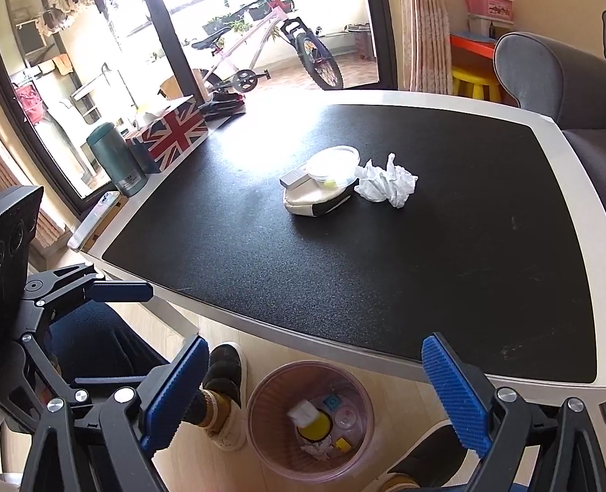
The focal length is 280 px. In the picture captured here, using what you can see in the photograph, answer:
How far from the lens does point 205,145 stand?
1.709 ft

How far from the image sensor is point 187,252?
0.317 m

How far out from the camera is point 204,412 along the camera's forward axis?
1.460ft

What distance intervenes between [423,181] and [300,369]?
35.6 centimetres

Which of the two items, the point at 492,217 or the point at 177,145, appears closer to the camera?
the point at 492,217

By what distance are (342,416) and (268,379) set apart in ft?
0.730

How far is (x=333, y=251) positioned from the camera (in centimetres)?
26.4

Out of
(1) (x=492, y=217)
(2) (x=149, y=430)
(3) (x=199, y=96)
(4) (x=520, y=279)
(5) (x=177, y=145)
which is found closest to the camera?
(2) (x=149, y=430)

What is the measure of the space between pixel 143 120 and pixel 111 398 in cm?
57.9

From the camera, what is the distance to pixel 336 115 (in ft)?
1.529

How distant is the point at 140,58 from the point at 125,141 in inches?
110.27

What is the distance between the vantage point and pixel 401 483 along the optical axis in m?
0.318

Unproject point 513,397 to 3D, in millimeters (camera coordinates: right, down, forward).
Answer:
(65, 45, 57)

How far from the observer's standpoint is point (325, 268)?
25.4 cm

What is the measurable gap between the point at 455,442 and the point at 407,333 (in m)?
0.445

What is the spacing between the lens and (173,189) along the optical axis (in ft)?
1.426

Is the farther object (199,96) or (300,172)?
(199,96)

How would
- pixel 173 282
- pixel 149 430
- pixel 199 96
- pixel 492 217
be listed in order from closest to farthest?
pixel 149 430
pixel 492 217
pixel 173 282
pixel 199 96

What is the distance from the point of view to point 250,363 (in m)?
0.669

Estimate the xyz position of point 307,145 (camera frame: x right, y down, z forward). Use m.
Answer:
(0.006, -0.155, 0.411)

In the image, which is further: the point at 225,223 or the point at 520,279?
the point at 225,223

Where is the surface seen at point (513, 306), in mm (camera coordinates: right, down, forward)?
(177, 48, 180)

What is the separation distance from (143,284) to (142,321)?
0.842 metres
